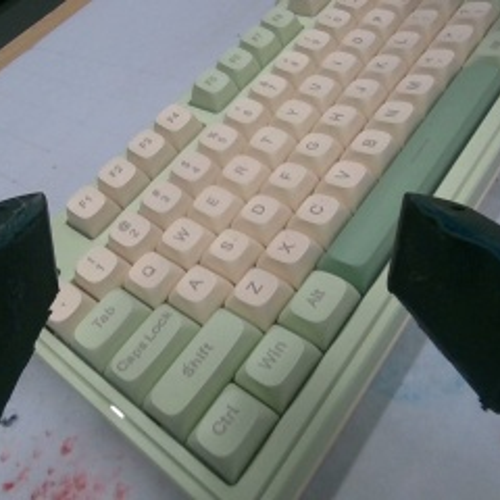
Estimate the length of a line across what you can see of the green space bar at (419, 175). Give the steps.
Physical size ≈ 1.8 cm
Endpoints: (395, 159), (437, 187)
Apparent size = √((437 - 395)² + (187 - 159)²) = 50 px
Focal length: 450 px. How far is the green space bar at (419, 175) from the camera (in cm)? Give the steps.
Distance from the camera = focal length × physical size / apparent size = 450 × 1.8 / 50 = 16.2 cm
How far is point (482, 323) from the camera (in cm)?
7.8
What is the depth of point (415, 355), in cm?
15.0
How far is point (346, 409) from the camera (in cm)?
13.8
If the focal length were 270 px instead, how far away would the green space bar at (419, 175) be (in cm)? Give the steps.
Distance from the camera = focal length × physical size / apparent size = 270 × 1.8 / 50 = 9.7 cm
